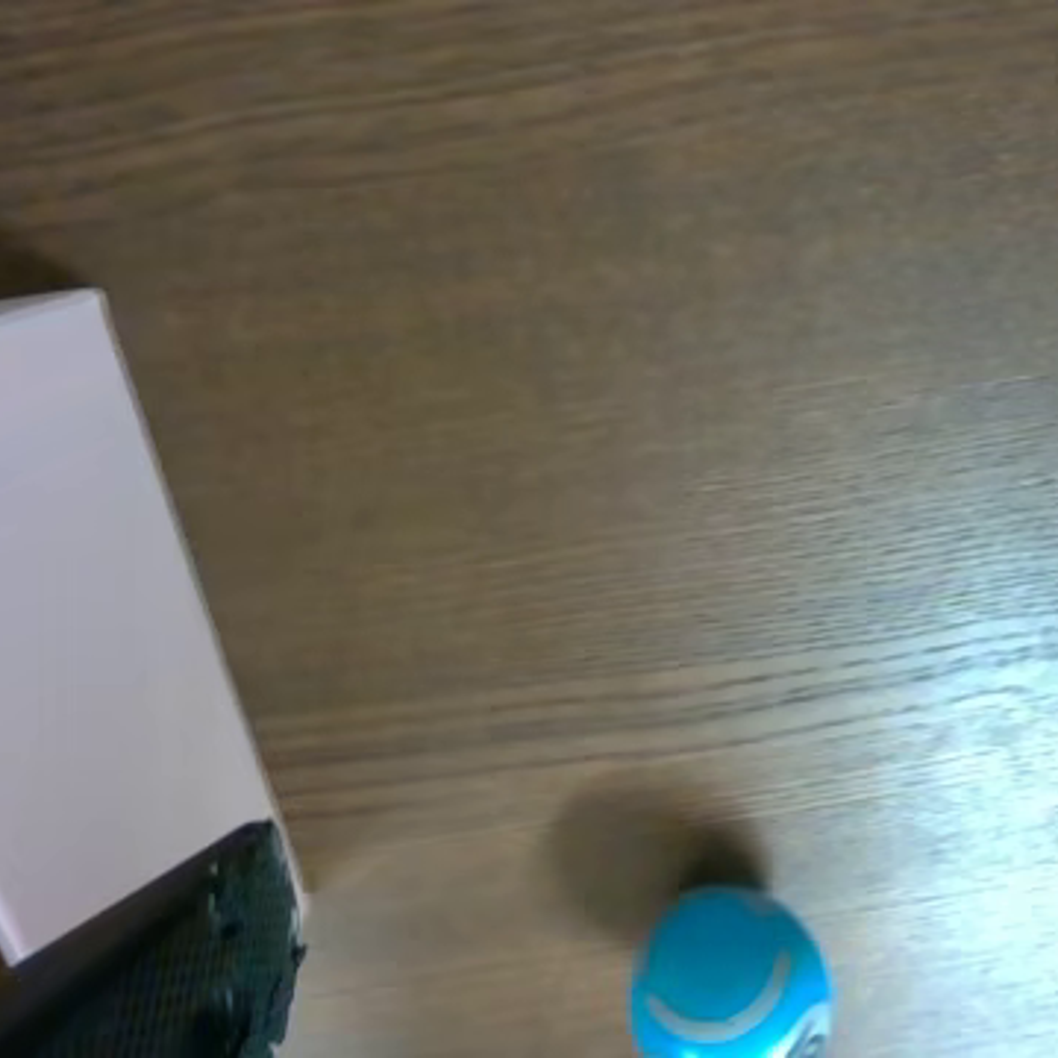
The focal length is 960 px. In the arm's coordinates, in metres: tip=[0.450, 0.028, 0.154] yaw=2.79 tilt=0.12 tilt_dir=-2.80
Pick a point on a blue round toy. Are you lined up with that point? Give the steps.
Blue round toy: at (733, 994)
Going straight down, the gripper lands at: (614, 448)
Error right in the picture ≈ 0.028 m
Error up in the picture ≈ -0.137 m
Picture right, in the arm's axes = (cos(yaw), sin(yaw)) = (cos(2.79), sin(2.79)) = (-0.939, 0.344)
Picture up, in the arm's axes = (-sin(yaw), cos(yaw)) = (-0.344, -0.939)
Move = error right × picture right + error up × picture up = 0.028 × (-0.939, 0.344) + (-0.137) × (-0.344, -0.939) = (0.021, 0.138) m
Target = tip + move = (0.450, 0.028) + (0.021, 0.138) = (0.471, 0.166) m
Distance to move = √(0.021² + 0.138²) = 0.140 m
Lined up (within 0.02 m)? 0.140 ≥ 0.02, so no
